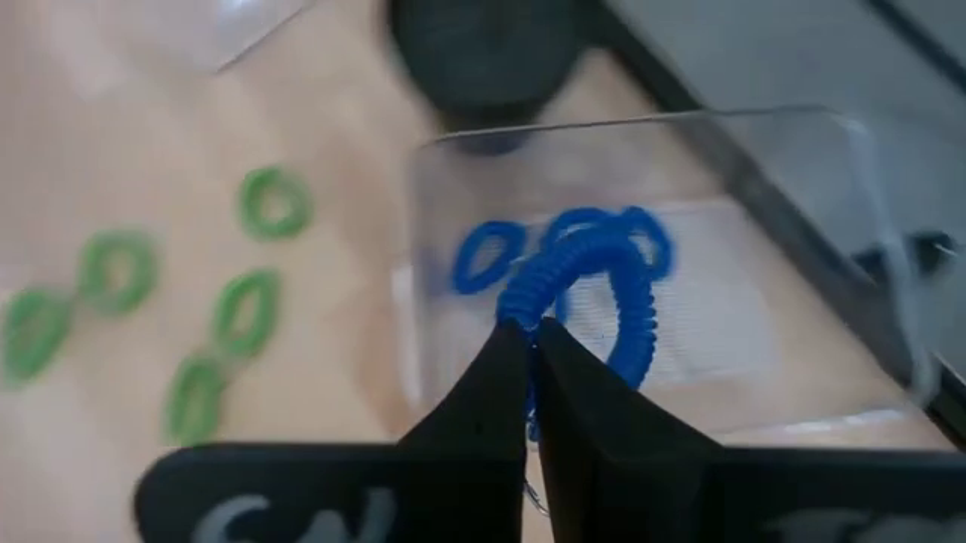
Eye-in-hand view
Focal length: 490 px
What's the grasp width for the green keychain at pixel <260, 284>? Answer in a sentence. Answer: The estimated width of the green keychain at pixel <260, 284> is 4.1 cm.
